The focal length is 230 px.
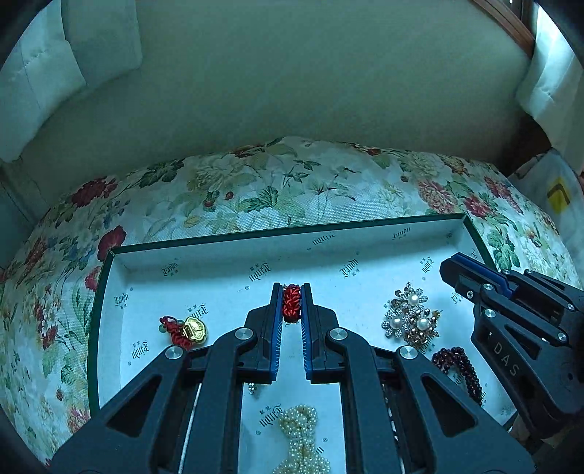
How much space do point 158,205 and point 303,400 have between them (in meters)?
0.251

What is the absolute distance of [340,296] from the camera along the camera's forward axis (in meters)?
0.161

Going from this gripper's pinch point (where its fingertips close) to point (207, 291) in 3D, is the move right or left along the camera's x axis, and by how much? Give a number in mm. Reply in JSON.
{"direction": "left", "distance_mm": 64}

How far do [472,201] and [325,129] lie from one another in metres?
0.271

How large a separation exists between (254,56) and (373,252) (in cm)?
29.3

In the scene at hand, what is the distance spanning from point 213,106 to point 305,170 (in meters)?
0.179

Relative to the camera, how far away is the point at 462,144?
1.279 ft

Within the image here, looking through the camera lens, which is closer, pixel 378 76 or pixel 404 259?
pixel 404 259

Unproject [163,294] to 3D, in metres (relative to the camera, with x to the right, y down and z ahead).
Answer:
(-0.103, 0.047, 0.155)

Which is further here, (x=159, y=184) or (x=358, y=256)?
(x=159, y=184)

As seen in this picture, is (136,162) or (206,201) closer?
(206,201)

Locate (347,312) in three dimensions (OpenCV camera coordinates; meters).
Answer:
(0.041, 0.056, 0.154)

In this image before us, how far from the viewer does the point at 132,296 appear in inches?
5.96

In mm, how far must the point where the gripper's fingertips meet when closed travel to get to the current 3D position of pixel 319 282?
43

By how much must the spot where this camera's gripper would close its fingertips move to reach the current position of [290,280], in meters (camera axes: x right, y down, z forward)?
(-0.001, 0.000, 0.037)

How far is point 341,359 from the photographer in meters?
0.067

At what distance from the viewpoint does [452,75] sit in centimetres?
25.9

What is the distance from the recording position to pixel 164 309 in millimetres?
148

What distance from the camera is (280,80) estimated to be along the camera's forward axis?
0.271 metres

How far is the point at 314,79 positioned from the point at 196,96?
17.7 cm

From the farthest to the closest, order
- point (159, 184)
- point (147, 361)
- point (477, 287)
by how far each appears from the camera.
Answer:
point (159, 184) > point (147, 361) > point (477, 287)

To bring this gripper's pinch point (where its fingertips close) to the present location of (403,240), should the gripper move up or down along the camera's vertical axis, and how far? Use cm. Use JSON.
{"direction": "up", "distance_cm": 3.1}

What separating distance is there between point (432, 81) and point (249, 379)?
476 millimetres

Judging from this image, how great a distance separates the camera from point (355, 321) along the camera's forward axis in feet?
0.492

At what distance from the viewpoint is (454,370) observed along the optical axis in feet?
0.389

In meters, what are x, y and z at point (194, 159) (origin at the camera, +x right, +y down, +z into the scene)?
(-0.139, -0.110, 0.290)

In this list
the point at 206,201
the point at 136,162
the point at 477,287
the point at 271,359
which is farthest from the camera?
the point at 136,162
